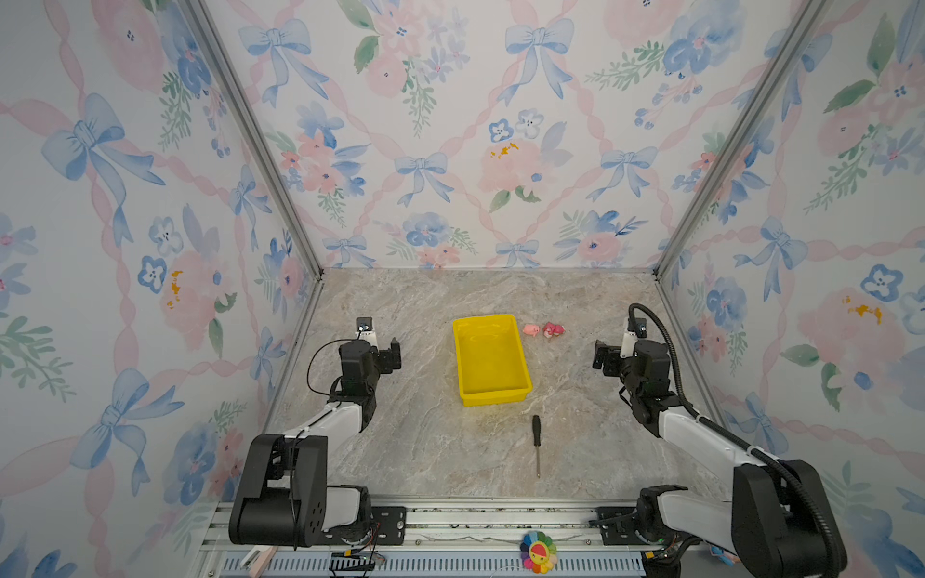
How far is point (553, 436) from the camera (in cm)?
87.8
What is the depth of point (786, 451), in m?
0.773
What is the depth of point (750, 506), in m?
0.428
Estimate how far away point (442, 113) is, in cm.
87.5
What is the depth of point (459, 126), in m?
0.900
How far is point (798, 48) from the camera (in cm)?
72.8
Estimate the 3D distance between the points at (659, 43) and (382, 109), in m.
0.625
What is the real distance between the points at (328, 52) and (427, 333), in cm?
71.3
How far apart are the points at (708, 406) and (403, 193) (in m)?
1.012
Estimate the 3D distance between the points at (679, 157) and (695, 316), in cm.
45.9
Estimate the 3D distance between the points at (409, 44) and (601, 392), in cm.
94.3
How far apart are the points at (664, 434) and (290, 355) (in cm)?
98.2
